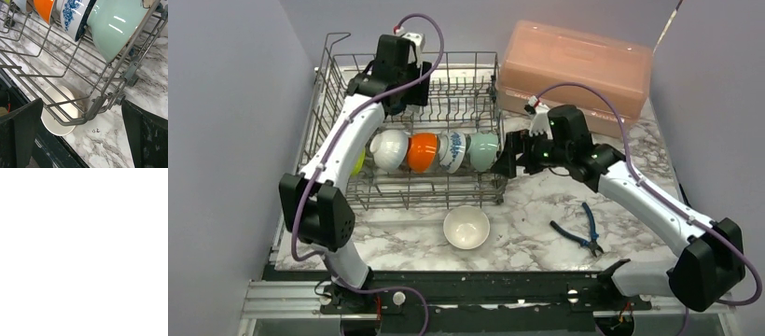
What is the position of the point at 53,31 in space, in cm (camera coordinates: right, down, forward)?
(-8.8, -15.1, 40.1)

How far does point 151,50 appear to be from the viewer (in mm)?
271

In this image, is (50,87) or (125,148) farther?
(50,87)

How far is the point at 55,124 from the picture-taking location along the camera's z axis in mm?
343

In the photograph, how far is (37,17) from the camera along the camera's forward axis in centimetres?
43.8

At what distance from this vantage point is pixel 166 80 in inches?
10.14

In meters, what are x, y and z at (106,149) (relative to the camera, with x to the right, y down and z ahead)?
(0.054, 0.154, 0.321)

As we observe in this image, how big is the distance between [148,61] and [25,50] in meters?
0.39

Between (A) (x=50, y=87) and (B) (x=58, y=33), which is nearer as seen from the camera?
(A) (x=50, y=87)

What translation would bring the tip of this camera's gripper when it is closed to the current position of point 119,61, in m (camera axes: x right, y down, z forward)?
(0.044, -0.047, 0.012)

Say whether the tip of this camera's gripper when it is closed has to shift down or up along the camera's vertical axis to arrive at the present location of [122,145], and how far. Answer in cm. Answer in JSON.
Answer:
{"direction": "down", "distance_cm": 11.7}

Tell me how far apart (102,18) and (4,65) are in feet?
0.61

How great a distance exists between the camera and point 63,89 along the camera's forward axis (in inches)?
12.81

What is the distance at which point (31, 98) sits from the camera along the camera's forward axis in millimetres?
458

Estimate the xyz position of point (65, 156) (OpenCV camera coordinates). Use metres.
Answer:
(-0.051, 0.205, 0.384)

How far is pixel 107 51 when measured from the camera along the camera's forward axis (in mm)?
197

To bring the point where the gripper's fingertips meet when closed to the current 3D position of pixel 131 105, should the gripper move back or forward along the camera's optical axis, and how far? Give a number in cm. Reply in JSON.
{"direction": "back", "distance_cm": 2.9}

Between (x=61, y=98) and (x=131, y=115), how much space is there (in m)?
0.28

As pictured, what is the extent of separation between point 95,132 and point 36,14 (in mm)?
394

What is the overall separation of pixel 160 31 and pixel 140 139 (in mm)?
167

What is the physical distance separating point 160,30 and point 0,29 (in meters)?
0.59

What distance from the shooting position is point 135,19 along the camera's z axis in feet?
0.52

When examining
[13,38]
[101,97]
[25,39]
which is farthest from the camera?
[13,38]

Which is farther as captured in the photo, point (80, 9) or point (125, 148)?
point (125, 148)

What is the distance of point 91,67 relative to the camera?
0.34 m

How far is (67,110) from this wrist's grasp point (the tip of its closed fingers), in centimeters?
23.9

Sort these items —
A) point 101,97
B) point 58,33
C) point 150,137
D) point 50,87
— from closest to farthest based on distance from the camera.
point 150,137
point 101,97
point 50,87
point 58,33
